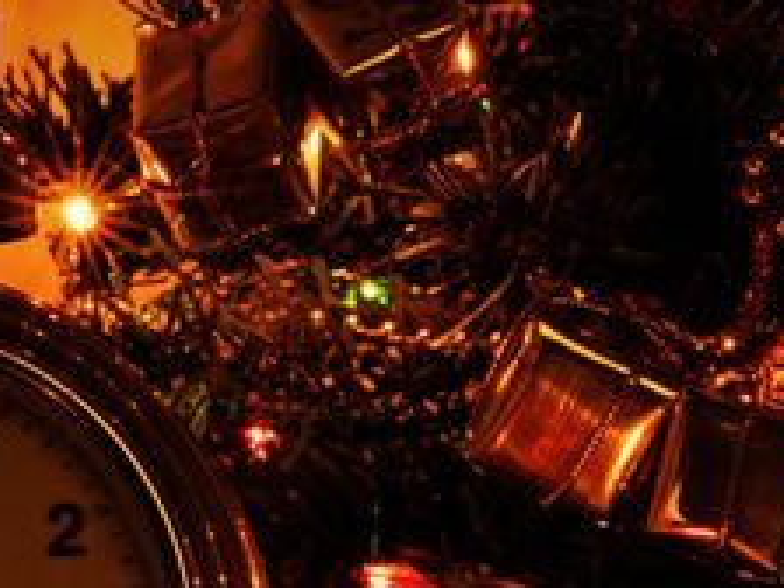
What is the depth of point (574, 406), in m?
0.889
